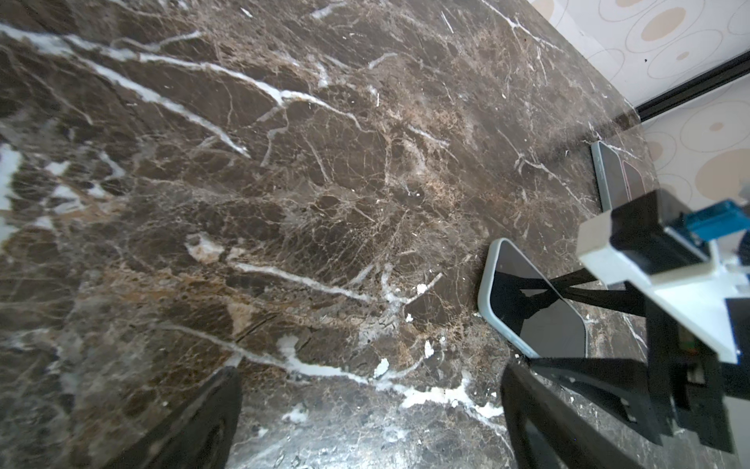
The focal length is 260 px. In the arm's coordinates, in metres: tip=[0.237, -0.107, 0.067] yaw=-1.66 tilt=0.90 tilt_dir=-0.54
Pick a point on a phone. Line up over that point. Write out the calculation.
Phone: at (524, 308)
Spot straight below the gripper: (315, 366)
Offset right in the image: about 0.182 m
Offset up in the image: about 0.032 m
Image right, in the arm's axes = (cos(yaw), sin(yaw)) = (cos(-1.66), sin(-1.66)) = (-0.089, -0.996)
Image up, in the arm's axes = (-sin(yaw), cos(yaw)) = (0.996, -0.089)
Move = offset right * image right + offset up * image up = 0.182 * (-0.089, -0.996) + 0.032 * (0.996, -0.089) = (0.016, -0.184) m
New position = tip + move = (0.237, -0.107) + (0.016, -0.184) = (0.253, -0.291) m
Length of the move = sqrt(0.016^2 + (-0.184)^2) = 0.185 m
Lined up before moving (within 0.02 m)? 0.185 >= 0.02, so no
